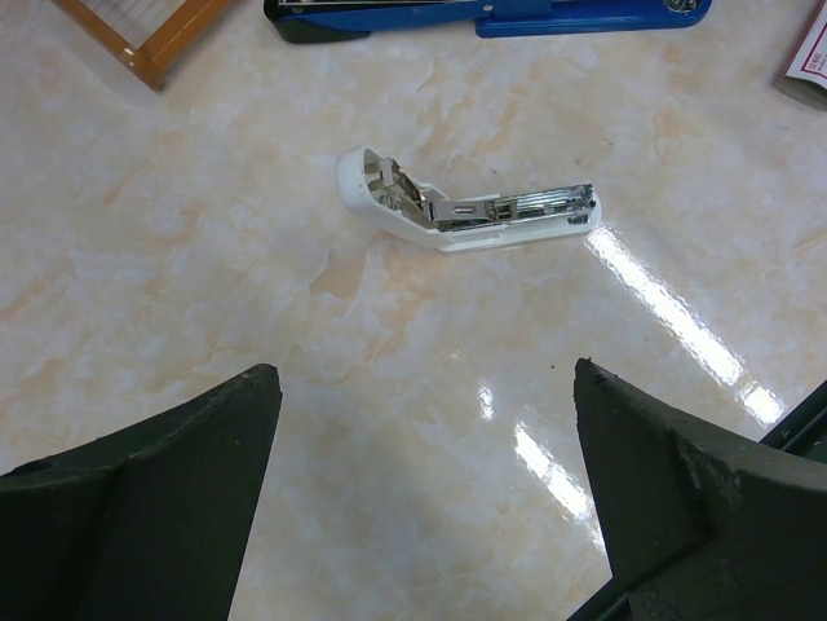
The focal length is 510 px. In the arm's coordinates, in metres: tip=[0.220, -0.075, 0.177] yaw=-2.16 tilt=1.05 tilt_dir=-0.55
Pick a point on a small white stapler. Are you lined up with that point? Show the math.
Small white stapler: at (411, 210)
Where the gripper would land if lowered vertically: (448, 389)
Gap right in the picture ≈ -0.014 m
Gap up in the picture ≈ 0.088 m
Picture right, in the arm's axes = (cos(yaw), sin(yaw)) = (cos(-2.16), sin(-2.16)) = (-0.556, -0.831)
Picture up, in the arm's axes = (-sin(yaw), cos(yaw)) = (0.831, -0.556)
Move = gap right × picture right + gap up × picture up = -0.014 × (-0.556, -0.831) + 0.088 × (0.831, -0.556) = (0.081, -0.037) m
Goal = tip + move = (0.220, -0.075) + (0.081, -0.037) = (0.301, -0.112) m
Length of the move = √(0.081² + (-0.037)²) = 0.089 m
Lined up (within 0.02 m)? 0.089 ≥ 0.02, so no
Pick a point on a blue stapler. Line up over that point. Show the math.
Blue stapler: at (303, 20)
Where the gripper would land if lowered vertically: (448, 389)
Gap right in the picture ≈ -0.090 m
Gap up in the picture ≈ 0.236 m
Picture right, in the arm's axes = (cos(yaw), sin(yaw)) = (cos(-2.16), sin(-2.16)) = (-0.556, -0.831)
Picture up, in the arm's axes = (-sin(yaw), cos(yaw)) = (0.831, -0.556)
Move = gap right × picture right + gap up × picture up = -0.090 × (-0.556, -0.831) + 0.236 × (0.831, -0.556) = (0.246, -0.056) m
Goal = tip + move = (0.220, -0.075) + (0.246, -0.056) = (0.466, -0.131) m
Length of the move = √(0.246² + (-0.056)²) = 0.252 m
Lined up before moving (within 0.02 m)? 0.252 ≥ 0.02, so no
